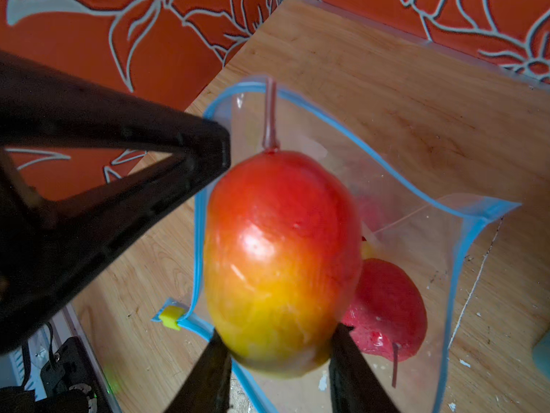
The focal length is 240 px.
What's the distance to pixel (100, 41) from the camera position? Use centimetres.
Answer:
approximately 40 centimeters
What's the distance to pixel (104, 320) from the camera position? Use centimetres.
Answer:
approximately 42 centimeters
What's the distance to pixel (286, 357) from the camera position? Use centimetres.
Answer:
approximately 7 centimeters
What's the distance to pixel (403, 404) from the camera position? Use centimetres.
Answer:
approximately 28 centimeters
